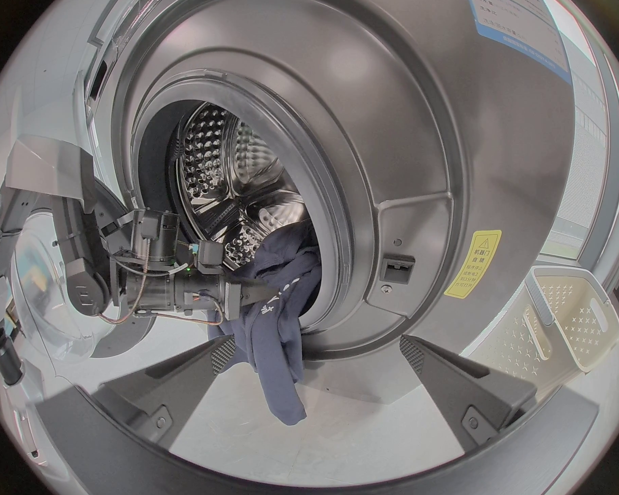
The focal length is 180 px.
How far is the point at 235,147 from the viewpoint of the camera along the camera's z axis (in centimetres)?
43.8

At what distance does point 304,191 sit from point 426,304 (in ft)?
0.405

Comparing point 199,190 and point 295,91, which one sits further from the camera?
point 199,190

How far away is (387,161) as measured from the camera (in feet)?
0.274

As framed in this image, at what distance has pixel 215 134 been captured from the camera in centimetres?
38.0

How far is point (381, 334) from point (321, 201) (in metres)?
0.147

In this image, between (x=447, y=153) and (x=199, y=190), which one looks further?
(x=199, y=190)

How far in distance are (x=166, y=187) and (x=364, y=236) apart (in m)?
0.301

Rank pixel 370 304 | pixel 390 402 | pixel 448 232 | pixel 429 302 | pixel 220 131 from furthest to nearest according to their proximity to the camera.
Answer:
1. pixel 220 131
2. pixel 390 402
3. pixel 370 304
4. pixel 429 302
5. pixel 448 232

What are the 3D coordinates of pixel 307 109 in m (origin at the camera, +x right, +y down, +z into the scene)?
(-0.001, -0.076, 0.082)

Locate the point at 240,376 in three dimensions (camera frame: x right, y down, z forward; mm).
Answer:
(-214, 397, 447)

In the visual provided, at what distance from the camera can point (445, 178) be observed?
0.072m

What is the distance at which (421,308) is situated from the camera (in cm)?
12.2

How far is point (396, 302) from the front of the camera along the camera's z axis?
5.20 inches

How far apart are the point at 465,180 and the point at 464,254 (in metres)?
0.045

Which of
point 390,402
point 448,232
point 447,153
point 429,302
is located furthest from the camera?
point 390,402

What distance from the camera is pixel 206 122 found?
0.333m

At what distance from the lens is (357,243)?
11.7 centimetres

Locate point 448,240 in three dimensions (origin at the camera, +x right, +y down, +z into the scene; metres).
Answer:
(0.082, -0.004, 0.088)

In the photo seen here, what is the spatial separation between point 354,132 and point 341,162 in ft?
0.059

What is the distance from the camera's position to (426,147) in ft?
0.228

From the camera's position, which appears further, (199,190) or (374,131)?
(199,190)

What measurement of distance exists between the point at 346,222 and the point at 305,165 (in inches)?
1.68
